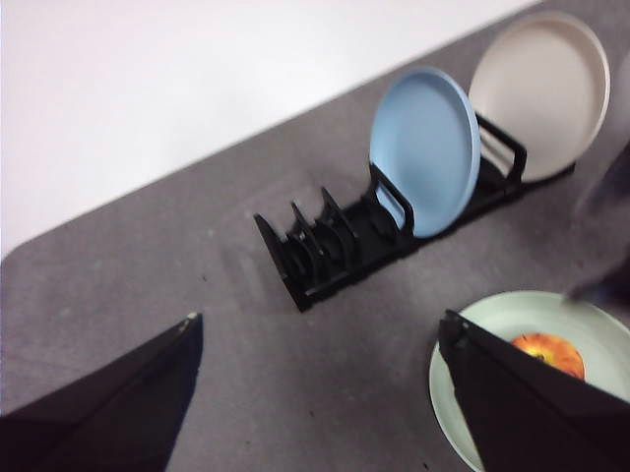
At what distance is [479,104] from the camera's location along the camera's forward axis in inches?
24.90

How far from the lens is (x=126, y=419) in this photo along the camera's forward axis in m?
0.089

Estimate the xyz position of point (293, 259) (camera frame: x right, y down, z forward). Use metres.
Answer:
(-0.037, 0.029, 0.581)

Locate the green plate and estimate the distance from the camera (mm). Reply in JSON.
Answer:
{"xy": [523, 310], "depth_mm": 484}

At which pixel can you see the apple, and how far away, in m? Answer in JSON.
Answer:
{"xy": [550, 352], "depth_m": 0.394}

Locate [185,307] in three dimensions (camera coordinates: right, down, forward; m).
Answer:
(-0.188, 0.097, 0.614)

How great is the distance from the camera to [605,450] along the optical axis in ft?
0.222

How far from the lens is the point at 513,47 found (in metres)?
0.575

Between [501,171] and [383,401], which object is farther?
[501,171]

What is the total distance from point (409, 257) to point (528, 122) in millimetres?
230

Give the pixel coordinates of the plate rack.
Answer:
(325, 246)

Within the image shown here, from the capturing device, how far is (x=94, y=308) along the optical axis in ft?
2.148

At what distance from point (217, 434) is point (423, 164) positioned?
0.397 meters

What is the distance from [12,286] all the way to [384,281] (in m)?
0.612

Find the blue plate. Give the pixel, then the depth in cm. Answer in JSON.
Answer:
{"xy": [423, 152], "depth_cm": 55.9}

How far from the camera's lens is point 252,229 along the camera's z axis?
26.69 inches

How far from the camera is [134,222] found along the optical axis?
29.94 inches

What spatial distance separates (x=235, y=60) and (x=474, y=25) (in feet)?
1.532

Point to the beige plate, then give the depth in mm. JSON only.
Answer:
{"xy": [540, 88], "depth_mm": 560}

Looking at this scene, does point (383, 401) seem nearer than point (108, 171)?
Yes

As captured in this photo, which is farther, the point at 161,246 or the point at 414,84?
the point at 161,246

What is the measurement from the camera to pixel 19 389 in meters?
0.595
